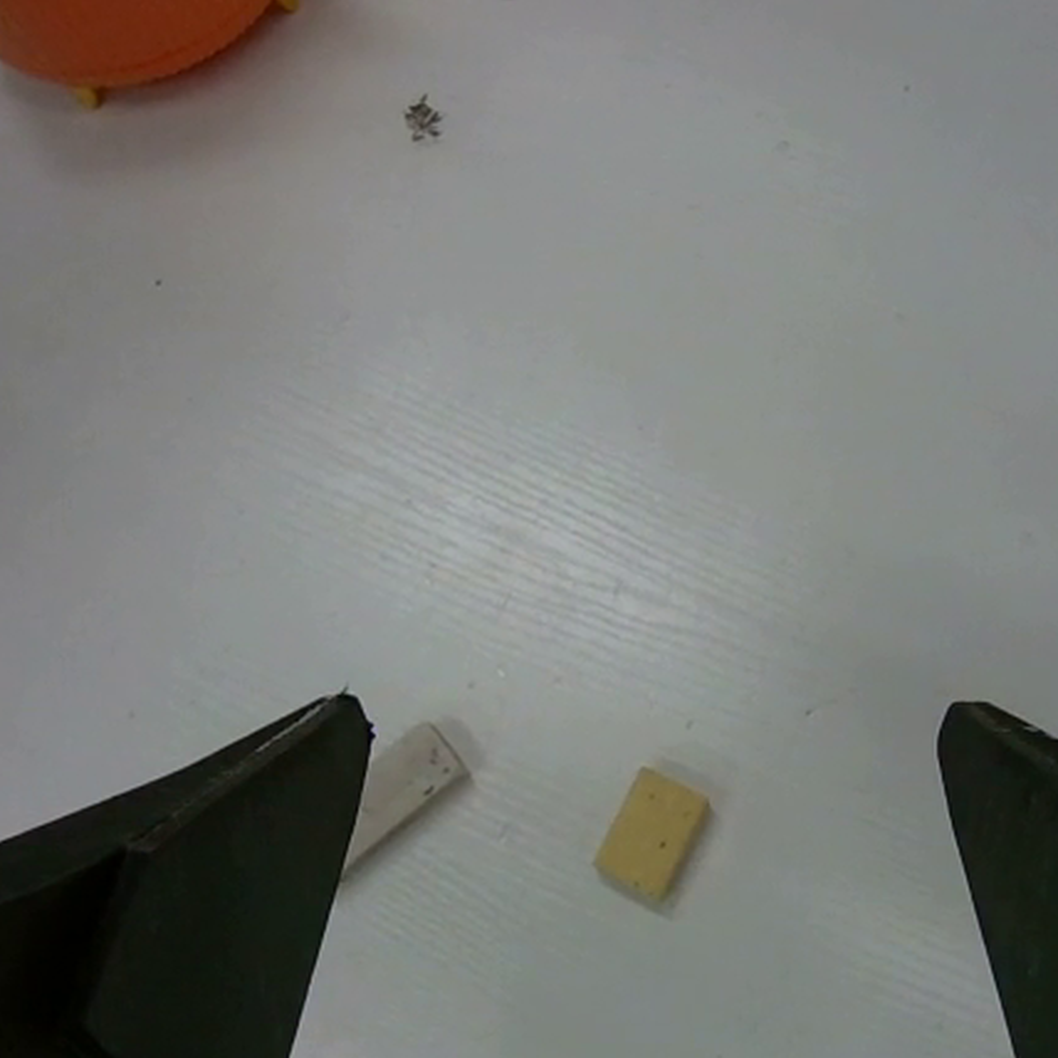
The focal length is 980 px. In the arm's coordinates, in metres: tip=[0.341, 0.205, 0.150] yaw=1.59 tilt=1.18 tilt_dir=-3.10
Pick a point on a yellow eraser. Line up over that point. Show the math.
Yellow eraser: at (656, 834)
Going straight down, the gripper lands at: (682, 811)
Error right in the picture ≈ -0.007 m
Error up in the picture ≈ -0.006 m
Picture right, in the arm's axes = (cos(yaw), sin(yaw)) = (cos(1.59), sin(1.59)) = (-0.019, 1.000)
Picture up, in the arm's axes = (-sin(yaw), cos(yaw)) = (-1.000, -0.019)
Move = error right × picture right + error up × picture up = -0.007 × (-0.019, 1.000) + (-0.006) × (-1.000, -0.019) = (0.006, -0.007) m
Target = tip + move = (0.341, 0.205) + (0.006, -0.007) = (0.347, 0.198) m
Distance to move = √(0.006² + (-0.007)²) = 0.009 m
Lined up already (within 0.02 m)? 0.009 < 0.02, so yes
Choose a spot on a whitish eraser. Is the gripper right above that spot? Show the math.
Whitish eraser: at (409, 787)
Going straight down, the gripper lands at: (682, 811)
Error right in the picture ≈ -0.080 m
Error up in the picture ≈ 0.008 m
Picture right, in the arm's axes = (cos(yaw), sin(yaw)) = (cos(1.59), sin(1.59)) = (-0.019, 1.000)
Picture up, in the arm's axes = (-sin(yaw), cos(yaw)) = (-1.000, -0.019)
Move = error right × picture right + error up × picture up = -0.080 × (-0.019, 1.000) + 0.008 × (-1.000, -0.019) = (-0.006, -0.080) m
Target = tip + move = (0.341, 0.205) + (-0.006, -0.080) = (0.335, 0.125) m
Distance to move = √((-0.006)² + (-0.080)²) = 0.080 m
Lined up (within 0.02 m)? 0.080 ≥ 0.02, so no
